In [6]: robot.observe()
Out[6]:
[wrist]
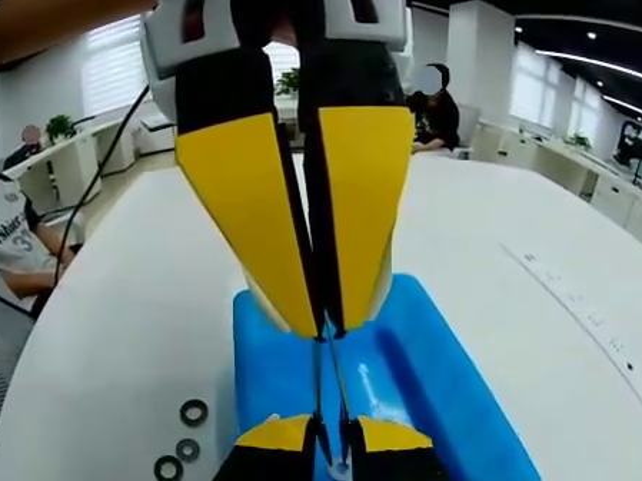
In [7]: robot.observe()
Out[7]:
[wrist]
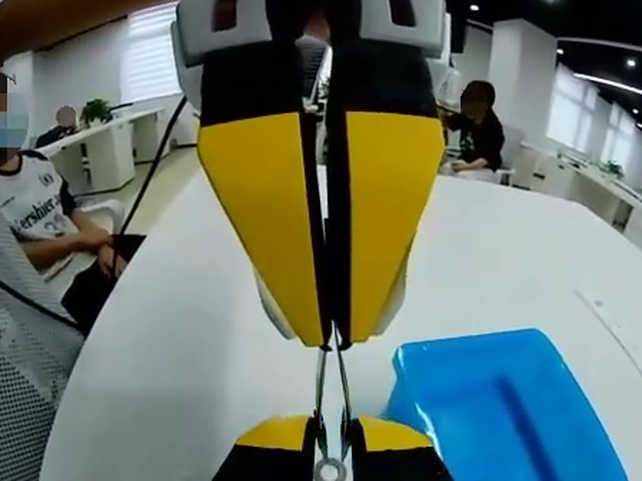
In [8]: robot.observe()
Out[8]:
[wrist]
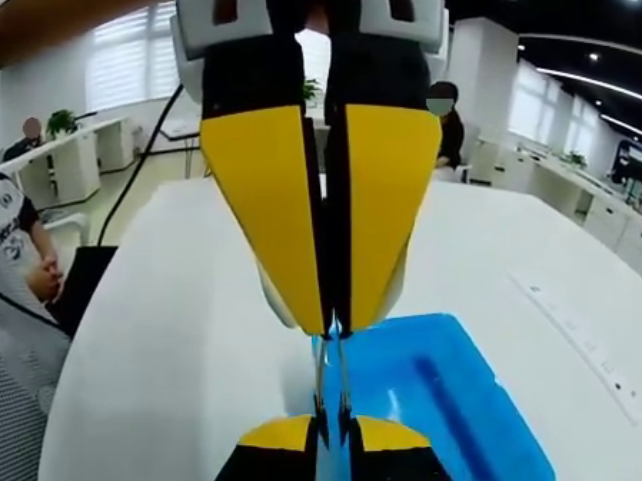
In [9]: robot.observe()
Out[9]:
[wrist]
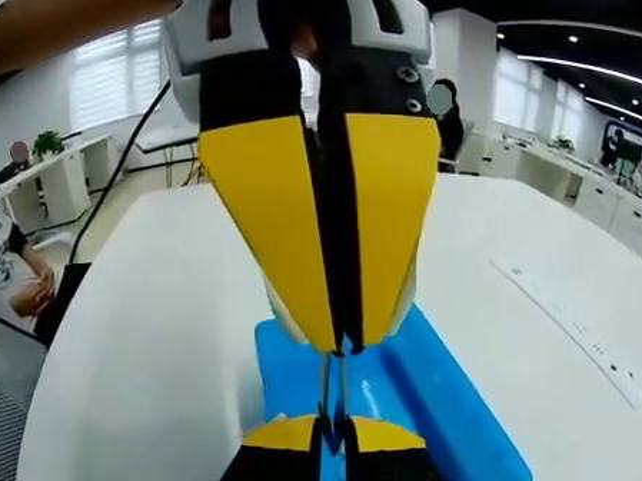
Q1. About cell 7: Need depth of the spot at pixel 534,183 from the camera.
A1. 322 cm.

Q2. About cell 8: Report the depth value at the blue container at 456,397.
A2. 20 cm.

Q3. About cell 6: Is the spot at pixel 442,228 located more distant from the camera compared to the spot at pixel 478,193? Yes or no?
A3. No.

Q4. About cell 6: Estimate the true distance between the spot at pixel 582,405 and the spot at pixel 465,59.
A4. 430 cm.

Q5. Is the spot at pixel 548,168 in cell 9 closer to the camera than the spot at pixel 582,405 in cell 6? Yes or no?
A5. No.

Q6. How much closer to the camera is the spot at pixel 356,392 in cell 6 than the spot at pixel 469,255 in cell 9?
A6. 23 cm.

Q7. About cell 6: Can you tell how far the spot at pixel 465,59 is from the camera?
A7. 316 cm.

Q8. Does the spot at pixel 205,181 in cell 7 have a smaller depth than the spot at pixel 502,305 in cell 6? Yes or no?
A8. No.

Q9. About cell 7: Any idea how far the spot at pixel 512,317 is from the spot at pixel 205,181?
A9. 54 cm.

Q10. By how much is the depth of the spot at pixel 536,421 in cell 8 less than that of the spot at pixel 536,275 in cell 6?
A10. 12 cm.

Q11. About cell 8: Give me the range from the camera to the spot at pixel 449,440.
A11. 17 cm.

